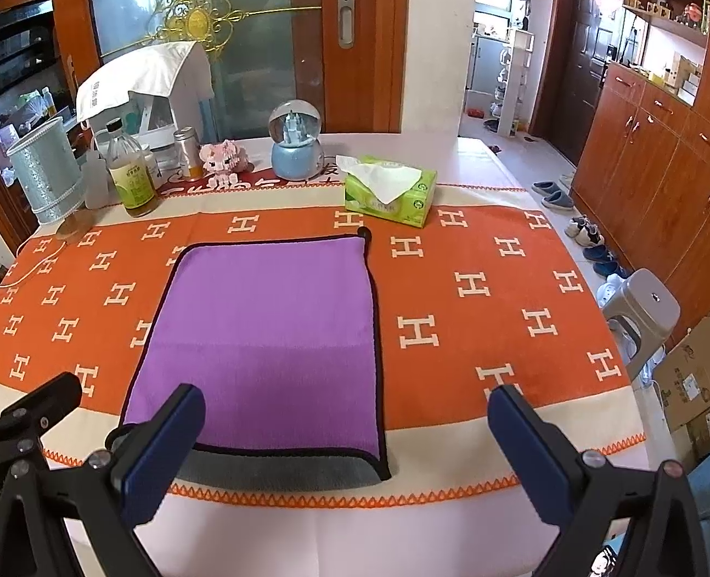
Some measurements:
Q1. For point (x=153, y=72) and point (x=218, y=321), whose distance to the camera is larger?
A1. point (x=153, y=72)

Q2. how far away is point (x=510, y=50) from the camera in this shot
A2. 210.1 centimetres

Q3. Tell me: point (x=191, y=415) or point (x=456, y=102), which is nearer the camera?
A3. point (x=191, y=415)

Q4. Looking at this photo, is point (x=490, y=121) or point (x=437, y=195) farther from where the picture was taken?
A4. point (x=490, y=121)

